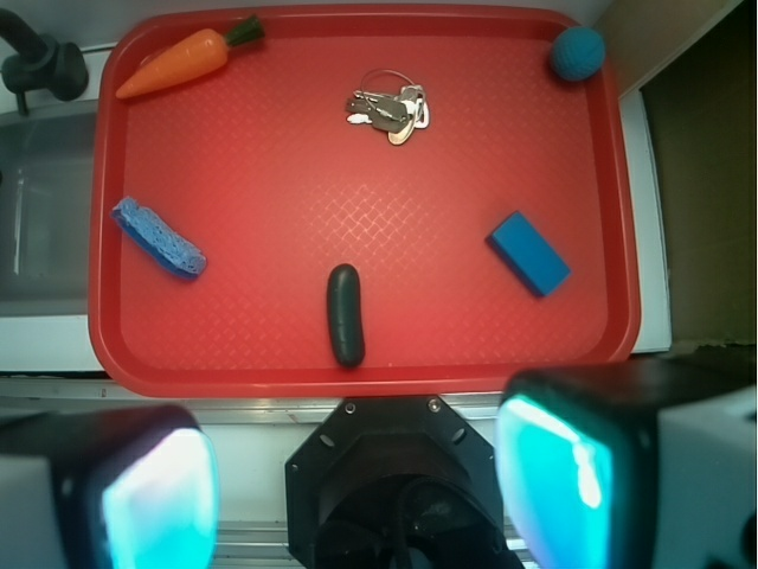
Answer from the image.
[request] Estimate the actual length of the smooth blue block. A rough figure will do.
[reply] 63 mm.
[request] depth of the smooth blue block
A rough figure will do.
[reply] 288 mm.
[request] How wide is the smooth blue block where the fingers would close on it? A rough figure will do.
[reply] 34 mm.
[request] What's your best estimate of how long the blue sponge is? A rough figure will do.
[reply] 74 mm.
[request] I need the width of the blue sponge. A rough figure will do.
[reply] 23 mm.
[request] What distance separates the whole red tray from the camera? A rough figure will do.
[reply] 280 mm.
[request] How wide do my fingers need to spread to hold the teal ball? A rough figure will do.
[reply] 42 mm.
